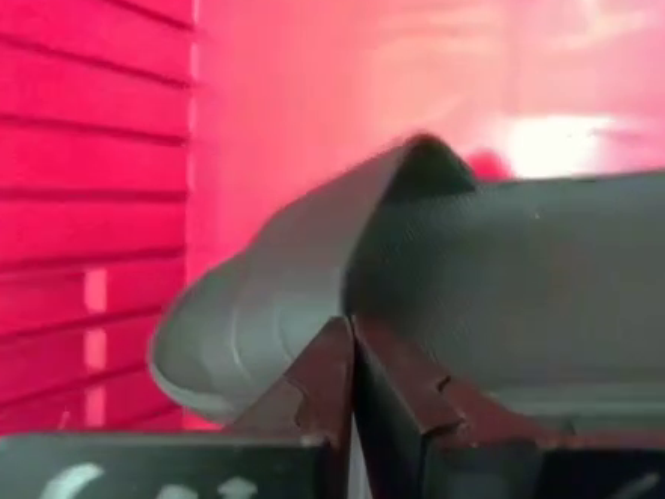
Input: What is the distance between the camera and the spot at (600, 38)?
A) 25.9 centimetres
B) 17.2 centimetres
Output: B
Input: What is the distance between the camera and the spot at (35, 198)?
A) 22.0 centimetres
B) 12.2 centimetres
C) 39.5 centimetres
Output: A
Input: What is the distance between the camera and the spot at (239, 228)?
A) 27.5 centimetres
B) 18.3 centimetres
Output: A
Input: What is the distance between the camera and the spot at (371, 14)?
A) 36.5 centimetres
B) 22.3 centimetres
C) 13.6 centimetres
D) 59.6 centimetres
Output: B
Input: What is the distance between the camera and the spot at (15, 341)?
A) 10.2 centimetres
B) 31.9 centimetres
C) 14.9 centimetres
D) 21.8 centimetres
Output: D
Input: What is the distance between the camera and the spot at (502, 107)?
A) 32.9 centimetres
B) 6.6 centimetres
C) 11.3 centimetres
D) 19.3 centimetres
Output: D
